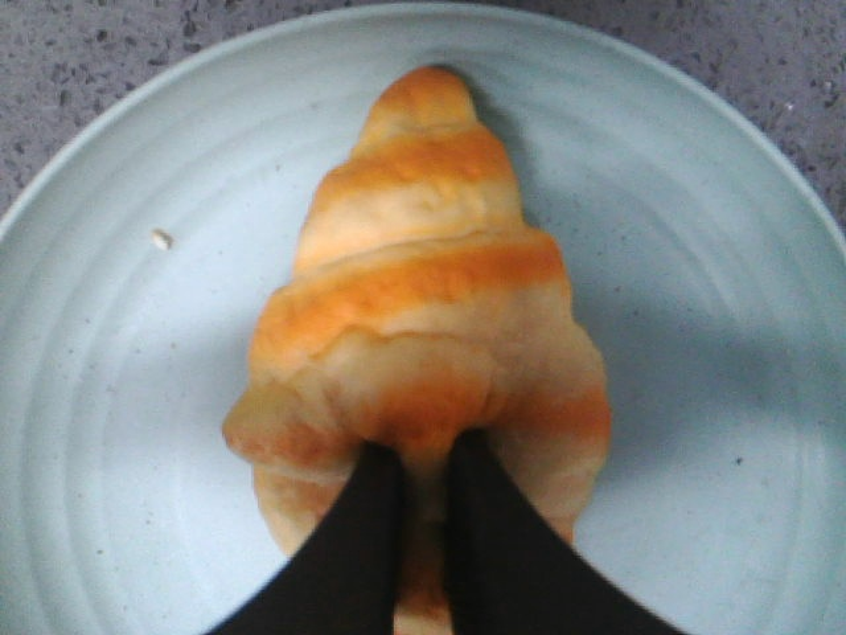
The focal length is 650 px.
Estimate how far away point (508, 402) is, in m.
0.11
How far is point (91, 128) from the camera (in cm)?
12.6
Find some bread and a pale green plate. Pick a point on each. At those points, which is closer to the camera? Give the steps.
Bread: at (421, 327), depth ~ 11.1 cm
Pale green plate: at (706, 261), depth ~ 15.6 cm
Depths: 11.1 < 15.6
Answer: bread
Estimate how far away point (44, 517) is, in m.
0.14
